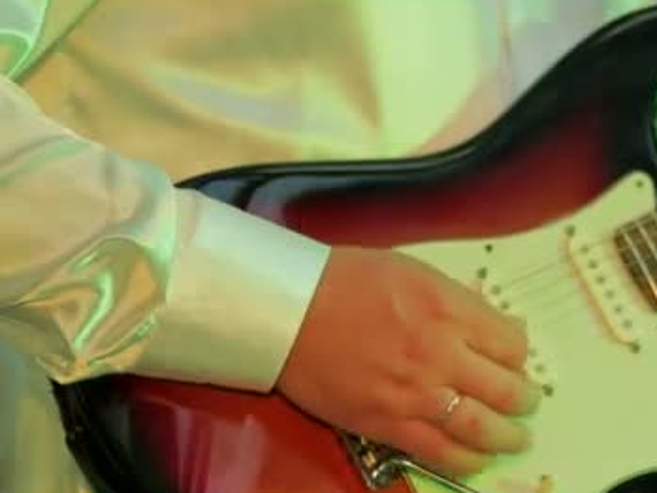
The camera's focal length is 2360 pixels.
In the real world, how wide is the shirt cuff at x=232, y=298?
Roughly 0.10 m
